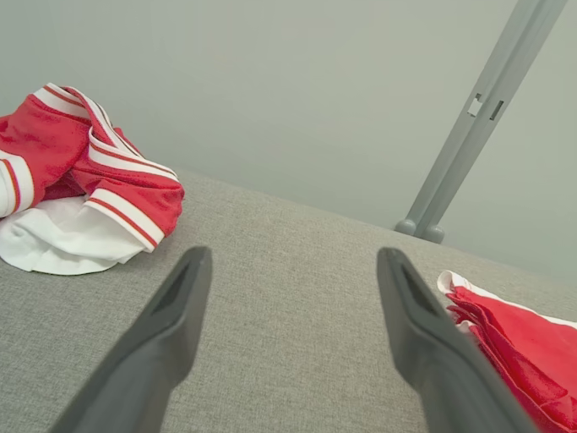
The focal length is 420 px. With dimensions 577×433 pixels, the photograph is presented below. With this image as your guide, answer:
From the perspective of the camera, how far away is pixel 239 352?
257mm

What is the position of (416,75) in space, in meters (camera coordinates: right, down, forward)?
(0.198, -0.219, 0.653)

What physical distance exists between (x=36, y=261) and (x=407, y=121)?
23.12 inches

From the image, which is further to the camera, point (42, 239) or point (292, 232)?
point (292, 232)

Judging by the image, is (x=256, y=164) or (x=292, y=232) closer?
(x=292, y=232)

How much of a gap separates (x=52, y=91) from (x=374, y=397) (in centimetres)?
33.3

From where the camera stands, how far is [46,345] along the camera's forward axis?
0.734 ft

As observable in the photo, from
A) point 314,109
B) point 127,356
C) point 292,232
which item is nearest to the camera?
point 127,356

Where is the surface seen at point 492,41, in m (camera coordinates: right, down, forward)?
(0.306, -0.262, 0.627)

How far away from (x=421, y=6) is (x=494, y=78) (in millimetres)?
164

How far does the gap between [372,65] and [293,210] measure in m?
0.325

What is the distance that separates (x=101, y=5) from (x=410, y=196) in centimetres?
58.8

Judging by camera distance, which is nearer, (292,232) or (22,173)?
(22,173)

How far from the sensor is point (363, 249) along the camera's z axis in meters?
0.408

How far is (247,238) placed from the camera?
0.362 m

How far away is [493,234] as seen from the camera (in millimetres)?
789

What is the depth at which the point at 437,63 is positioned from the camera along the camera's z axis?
64.5cm

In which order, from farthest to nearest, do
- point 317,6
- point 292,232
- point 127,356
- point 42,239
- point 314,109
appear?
point 314,109
point 317,6
point 292,232
point 42,239
point 127,356

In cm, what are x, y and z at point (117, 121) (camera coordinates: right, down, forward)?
(-28.9, -16.1, 69.8)

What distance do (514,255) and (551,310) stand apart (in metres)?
0.423

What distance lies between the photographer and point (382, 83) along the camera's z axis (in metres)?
0.661

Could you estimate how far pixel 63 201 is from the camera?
305 millimetres

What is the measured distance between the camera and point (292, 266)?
0.344 metres
